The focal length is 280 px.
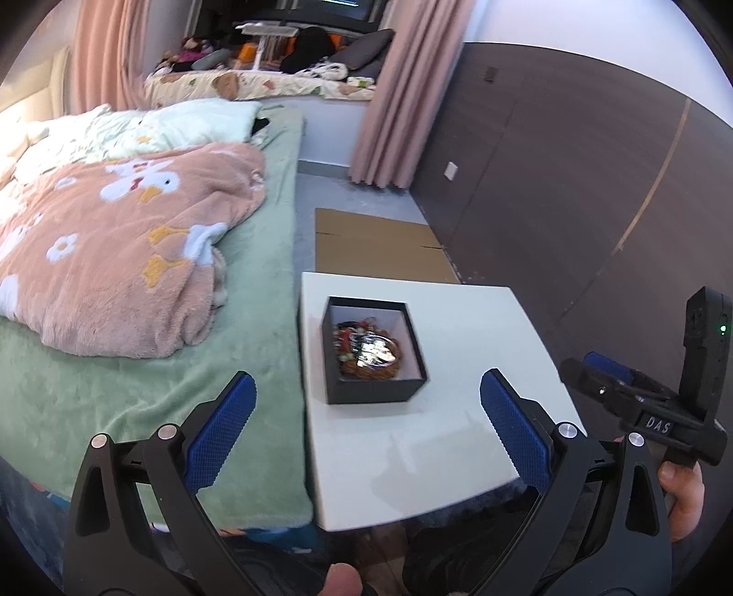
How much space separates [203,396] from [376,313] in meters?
0.25

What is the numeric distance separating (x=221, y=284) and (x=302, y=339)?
0.14 meters

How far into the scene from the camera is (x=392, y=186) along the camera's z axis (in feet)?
6.51

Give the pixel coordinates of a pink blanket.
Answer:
[115, 257]

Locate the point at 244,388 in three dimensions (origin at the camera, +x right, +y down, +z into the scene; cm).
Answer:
(-4.8, 3.7, 10.0)

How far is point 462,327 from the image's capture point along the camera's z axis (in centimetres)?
46.2

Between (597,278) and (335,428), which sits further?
(597,278)

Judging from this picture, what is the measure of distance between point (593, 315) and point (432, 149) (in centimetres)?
144.3

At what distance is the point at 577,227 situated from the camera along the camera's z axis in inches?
28.05

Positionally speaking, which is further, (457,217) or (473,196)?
(457,217)

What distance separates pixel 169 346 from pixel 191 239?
0.15 m

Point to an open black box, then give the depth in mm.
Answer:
(373, 389), 293 mm

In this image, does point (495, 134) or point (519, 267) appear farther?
point (495, 134)

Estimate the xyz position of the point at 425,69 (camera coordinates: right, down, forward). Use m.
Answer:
(0.340, -1.304, 1.231)

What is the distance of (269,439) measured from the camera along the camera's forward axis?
0.26m

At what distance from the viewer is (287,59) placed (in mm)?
1330

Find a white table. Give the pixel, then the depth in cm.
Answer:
(457,439), 31.3 cm

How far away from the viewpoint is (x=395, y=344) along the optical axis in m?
0.37

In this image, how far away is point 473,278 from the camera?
49.14 inches

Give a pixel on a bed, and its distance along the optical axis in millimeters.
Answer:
(138, 404), 225 millimeters

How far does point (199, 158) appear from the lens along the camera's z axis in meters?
0.46
